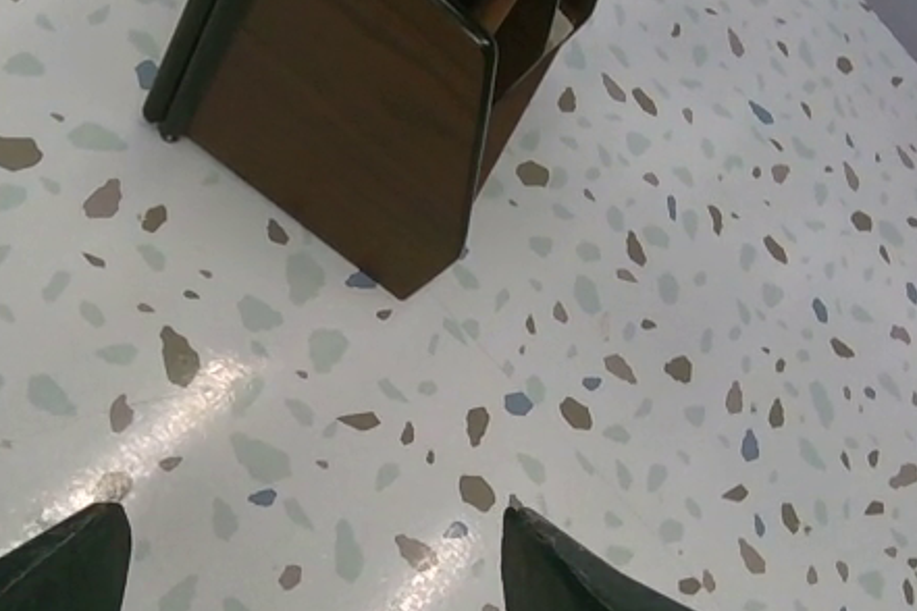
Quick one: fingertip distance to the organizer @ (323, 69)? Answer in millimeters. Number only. 185
